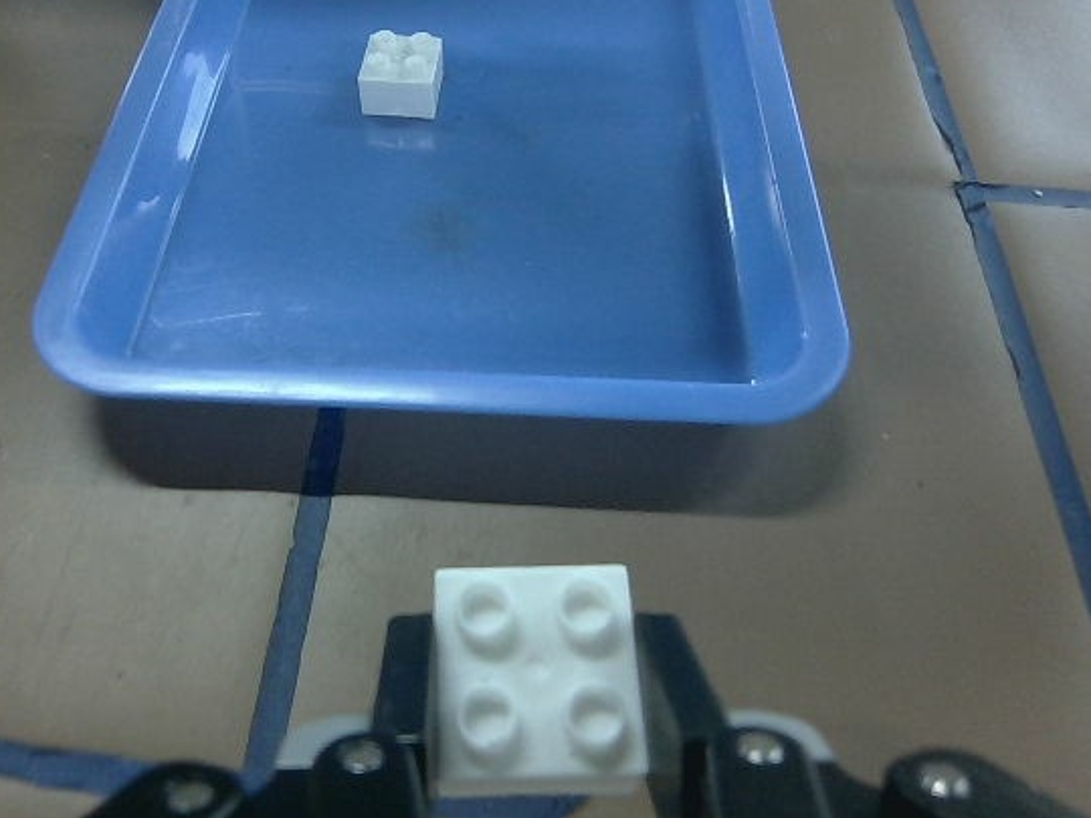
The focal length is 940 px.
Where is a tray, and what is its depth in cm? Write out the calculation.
Pixel: (592, 243)
Endpoints: (114, 119), (803, 149)
Size in pixels = sqrt((803 - 114)^2 + (149 - 119)^2) = 690 px
Physical size: about 26.3 cm
Depth = focal length * physical size / size in pixels = 940 * 26.3 / 690 = 35.8 cm
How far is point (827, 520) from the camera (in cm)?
29.2
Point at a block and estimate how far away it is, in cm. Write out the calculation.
Pixel: (401, 77)
Endpoints: (397, 115), (402, 34)
Size in pixels = sqrt((402 - 397)^2 + (115 - 34)^2) = 81 px
Physical size: about 3.7 cm
Depth = focal length * physical size / size in pixels = 940 * 3.7 / 81 = 42.9 cm
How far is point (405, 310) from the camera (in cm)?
34.5
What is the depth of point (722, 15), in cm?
42.4
